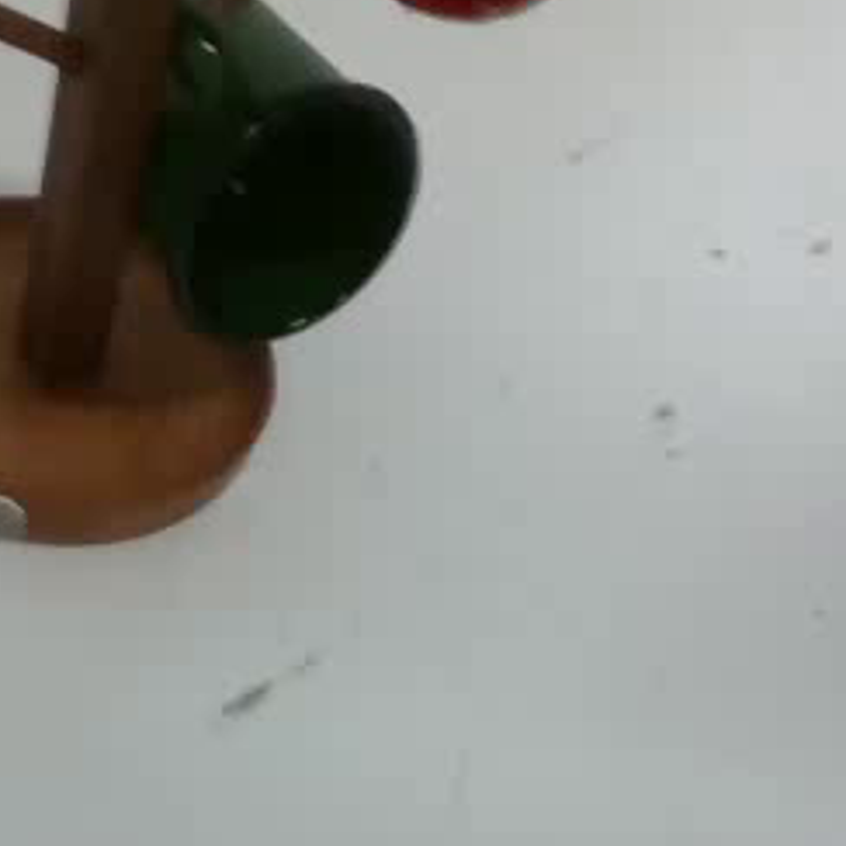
For a 6 cm opening, is the green mug narrow enough? Write 1 for yes and 0 for no.
0
Compute the depth of the green mug in camera coordinates. Round it.
Approx. 64 cm.
